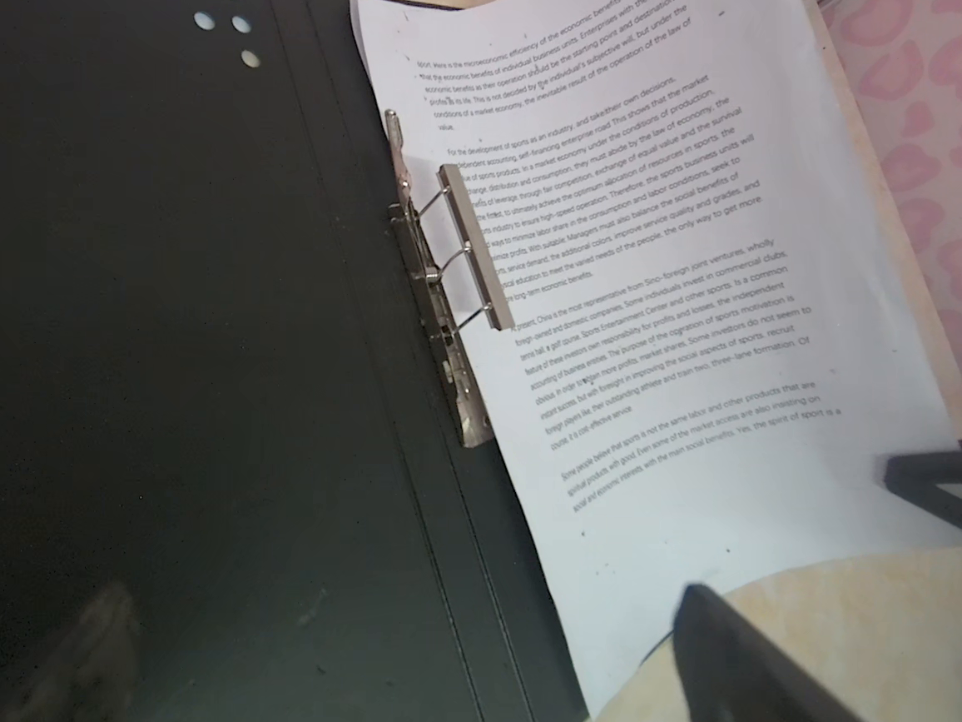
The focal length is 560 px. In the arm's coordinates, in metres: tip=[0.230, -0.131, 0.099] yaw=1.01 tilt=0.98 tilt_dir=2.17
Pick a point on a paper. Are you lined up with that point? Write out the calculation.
Paper: at (705, 385)
Where the gripper would land if lowered straight down: (234, 592)
Gap right in the image ≈ 0.205 m
Gap up in the image ≈ 0.077 m
Image right, in the arm's axes = (cos(yaw), sin(yaw)) = (cos(1.01), sin(1.01)) = (0.532, 0.847)
Image up, in the arm's axes = (-sin(yaw), cos(yaw)) = (-0.847, 0.532)
Move = gap right × image right + gap up × image up = 0.205 × (0.532, 0.847) + 0.077 × (-0.847, 0.532) = (0.044, 0.215) m
Goal = tip + move = (0.230, -0.131) + (0.044, 0.215) = (0.274, 0.084) m
Distance to move = √(0.044² + 0.215²) = 0.219 m
Lined up (within 0.02 m)? 0.219 ≥ 0.02, so no
